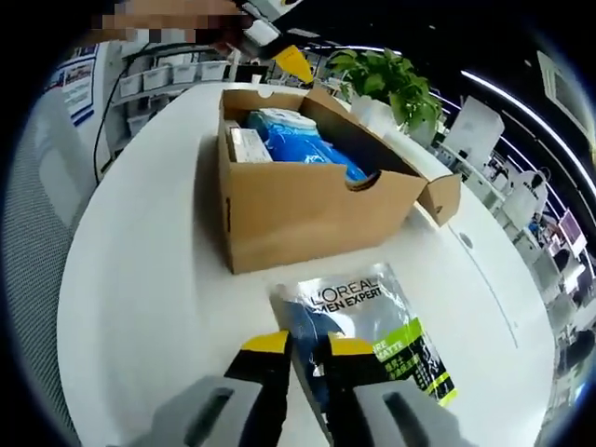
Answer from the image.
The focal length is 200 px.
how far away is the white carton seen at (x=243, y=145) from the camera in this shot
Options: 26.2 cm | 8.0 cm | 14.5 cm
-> 14.5 cm
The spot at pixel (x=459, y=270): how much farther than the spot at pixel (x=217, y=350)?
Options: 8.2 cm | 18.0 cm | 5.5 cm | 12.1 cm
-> 12.1 cm
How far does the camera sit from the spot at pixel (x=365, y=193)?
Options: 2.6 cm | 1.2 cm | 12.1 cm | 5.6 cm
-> 12.1 cm
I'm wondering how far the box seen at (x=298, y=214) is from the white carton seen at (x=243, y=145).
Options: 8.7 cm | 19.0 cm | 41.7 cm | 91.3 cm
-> 8.7 cm
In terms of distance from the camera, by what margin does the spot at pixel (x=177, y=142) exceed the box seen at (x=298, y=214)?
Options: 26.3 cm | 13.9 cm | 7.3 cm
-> 13.9 cm
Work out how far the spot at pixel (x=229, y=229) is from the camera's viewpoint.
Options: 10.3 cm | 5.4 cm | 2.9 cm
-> 10.3 cm
